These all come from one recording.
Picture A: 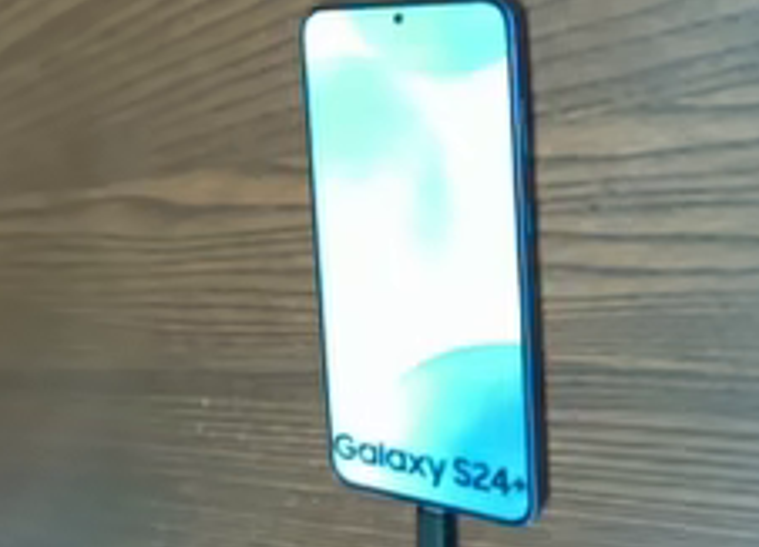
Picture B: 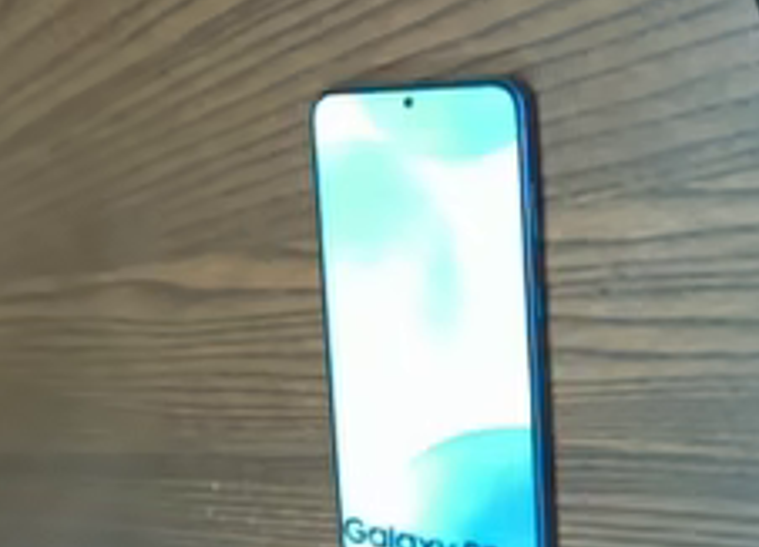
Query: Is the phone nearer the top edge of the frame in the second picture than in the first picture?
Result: No.
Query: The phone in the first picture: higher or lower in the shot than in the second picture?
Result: Higher.
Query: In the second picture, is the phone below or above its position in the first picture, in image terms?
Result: Below.
